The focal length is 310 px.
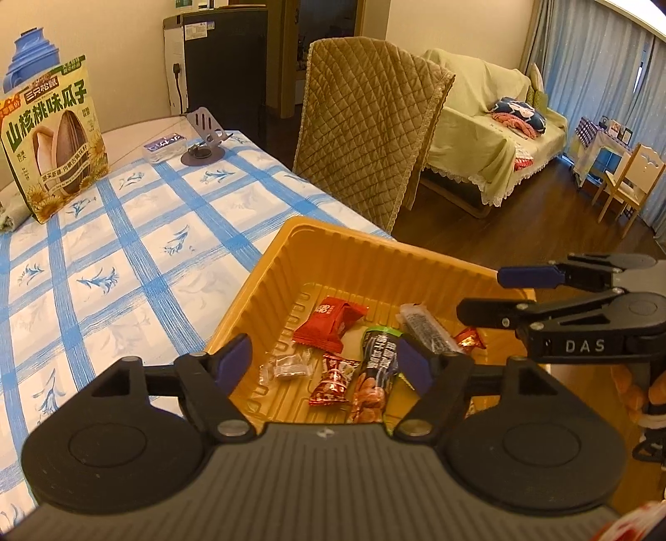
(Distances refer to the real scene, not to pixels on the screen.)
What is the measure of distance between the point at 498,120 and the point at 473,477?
2.838 m

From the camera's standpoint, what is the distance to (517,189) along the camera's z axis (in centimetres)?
219.4

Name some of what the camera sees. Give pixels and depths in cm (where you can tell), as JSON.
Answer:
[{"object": "clear striped wrapper", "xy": [425, 329]}, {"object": "dark nut bag", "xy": [377, 366], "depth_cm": 25.2}, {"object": "bench", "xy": [125, 250], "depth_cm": 35.2}, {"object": "tiny clear wrapped sweet", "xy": [287, 366]}, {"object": "shiny red sweet", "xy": [470, 338], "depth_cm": 28.3}, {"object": "small red sweet", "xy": [335, 379], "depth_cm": 24.9}]

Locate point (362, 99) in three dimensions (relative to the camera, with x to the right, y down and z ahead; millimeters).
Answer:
(100, -443, 752)

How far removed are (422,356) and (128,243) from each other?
1.305 feet

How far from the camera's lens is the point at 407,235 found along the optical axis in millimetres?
1618

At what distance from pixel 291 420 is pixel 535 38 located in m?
4.725

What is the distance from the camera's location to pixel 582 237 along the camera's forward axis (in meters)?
1.873

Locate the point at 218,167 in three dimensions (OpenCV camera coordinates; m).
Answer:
(-0.188, -0.170, 0.508)

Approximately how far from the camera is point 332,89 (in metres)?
0.792

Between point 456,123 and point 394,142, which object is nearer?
point 394,142

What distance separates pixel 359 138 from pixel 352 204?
0.217m

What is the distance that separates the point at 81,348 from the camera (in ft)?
0.812

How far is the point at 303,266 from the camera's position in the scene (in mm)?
327

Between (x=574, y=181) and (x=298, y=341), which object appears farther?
(x=574, y=181)

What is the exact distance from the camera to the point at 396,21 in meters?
1.444

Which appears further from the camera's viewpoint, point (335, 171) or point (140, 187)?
point (335, 171)

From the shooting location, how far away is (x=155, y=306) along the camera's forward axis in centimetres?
30.0
